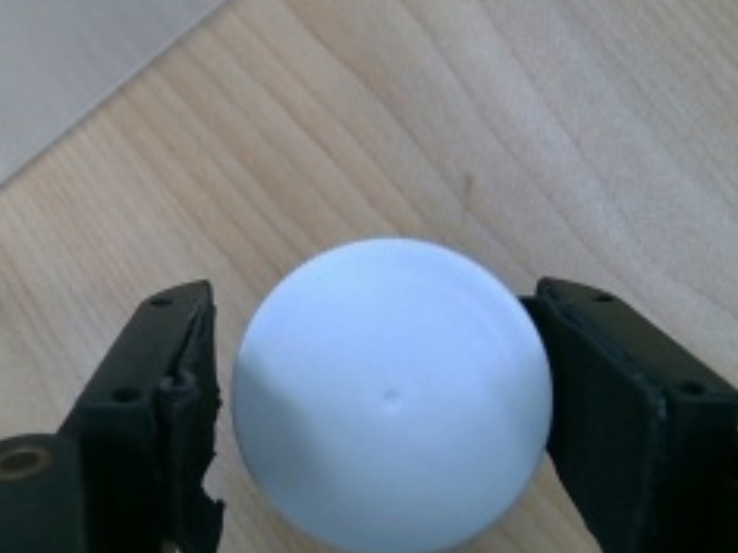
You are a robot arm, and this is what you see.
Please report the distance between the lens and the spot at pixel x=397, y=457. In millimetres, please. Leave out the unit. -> 83
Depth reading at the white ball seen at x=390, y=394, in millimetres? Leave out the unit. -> 83
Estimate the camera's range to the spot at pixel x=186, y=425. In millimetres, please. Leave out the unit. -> 75
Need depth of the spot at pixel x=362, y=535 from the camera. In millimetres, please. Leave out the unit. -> 83
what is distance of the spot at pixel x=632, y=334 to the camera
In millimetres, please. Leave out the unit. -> 84
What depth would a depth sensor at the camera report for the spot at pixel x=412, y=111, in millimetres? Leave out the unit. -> 140
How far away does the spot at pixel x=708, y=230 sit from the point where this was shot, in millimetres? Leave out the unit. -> 143
